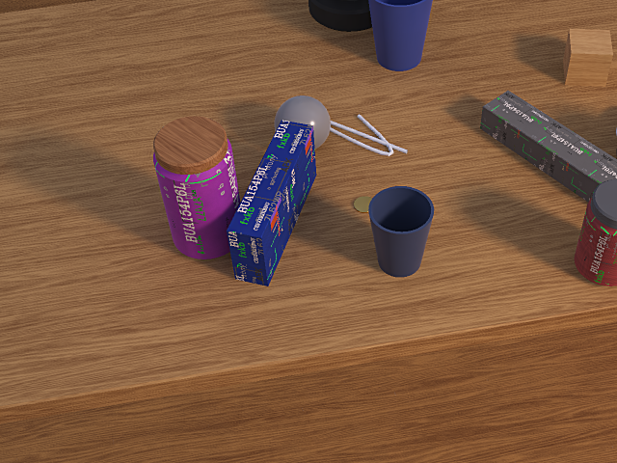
The block at <587, 57> appears at a camera distance of 45 inches.
Looking through the camera, the cup at <400, 216> is about 39 inches away.
A straight line from the cup at <400, 216> to the box at <548, 145> would be 8 inches long.
The picture puts the box at <548, 145> at a depth of 42 inches.
